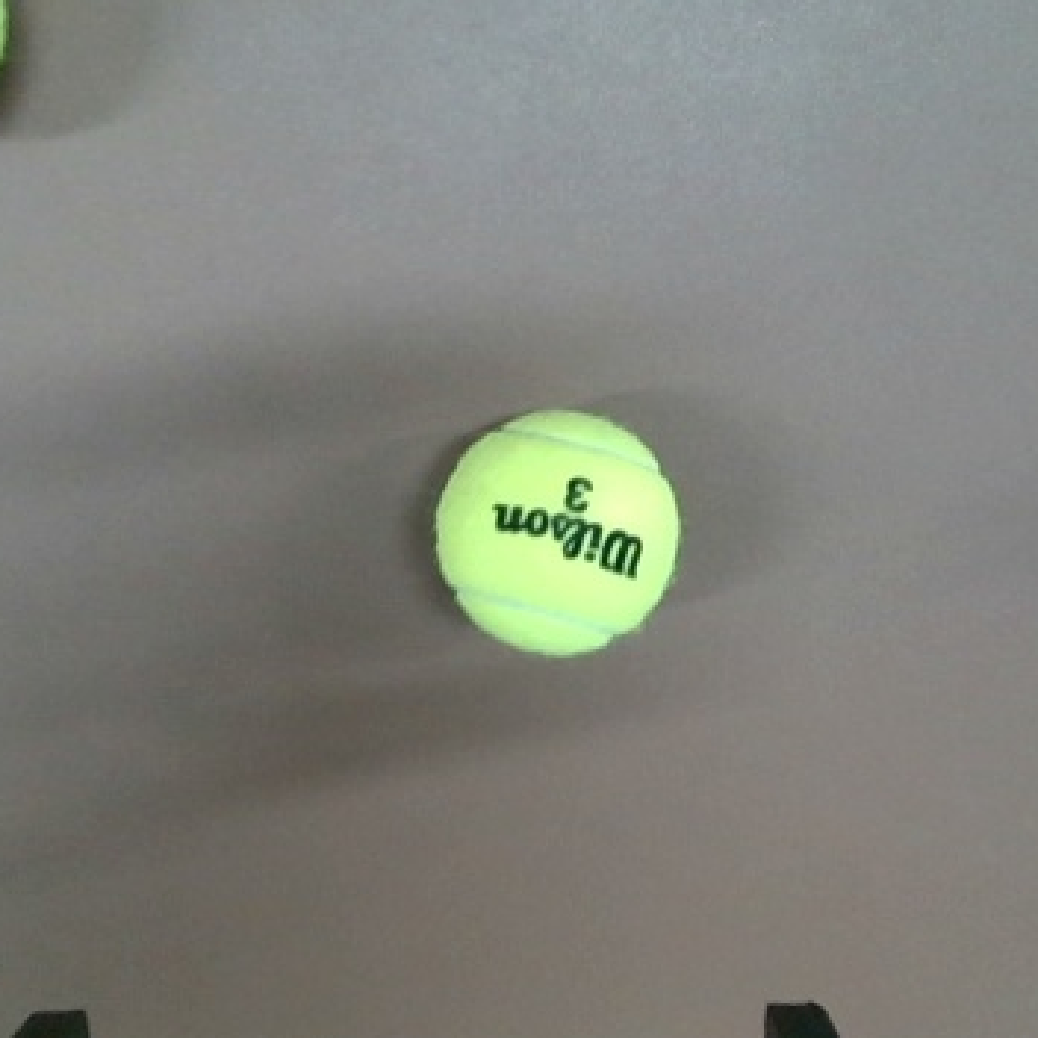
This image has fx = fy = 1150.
distance camera to the ball located at column 561, row 520	297 millimetres
width (the ball located at column 561, row 520)	66 millimetres
